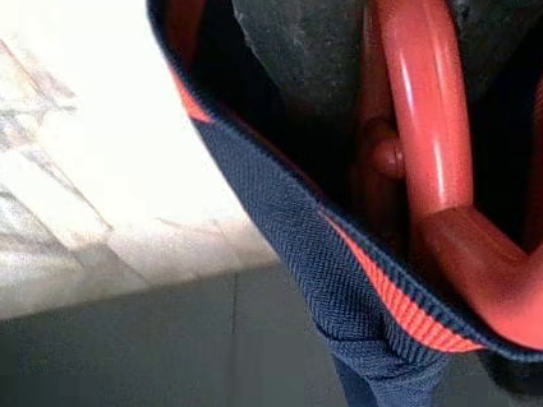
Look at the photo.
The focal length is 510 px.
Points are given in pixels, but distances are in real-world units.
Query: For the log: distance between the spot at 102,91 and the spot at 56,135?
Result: Approx. 15.3 centimeters
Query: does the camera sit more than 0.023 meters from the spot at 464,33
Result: Yes
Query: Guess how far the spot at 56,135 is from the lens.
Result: Approx. 101.0 centimeters
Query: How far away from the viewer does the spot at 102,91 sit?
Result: Approx. 93.4 centimeters
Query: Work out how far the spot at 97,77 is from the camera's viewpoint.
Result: Approx. 91.6 centimeters
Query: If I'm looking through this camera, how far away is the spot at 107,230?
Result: Approx. 118.3 centimeters
